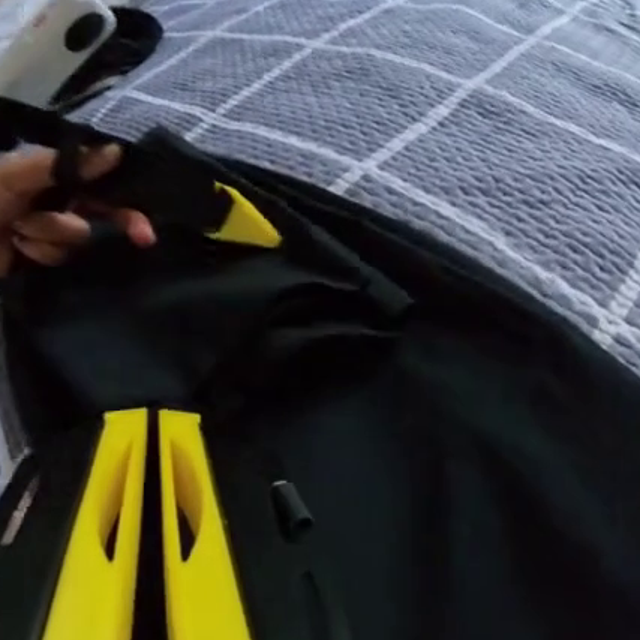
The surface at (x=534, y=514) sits 165 mm from the camera.
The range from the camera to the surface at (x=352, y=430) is 201 mm.
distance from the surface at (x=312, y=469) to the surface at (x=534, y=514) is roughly 103 mm
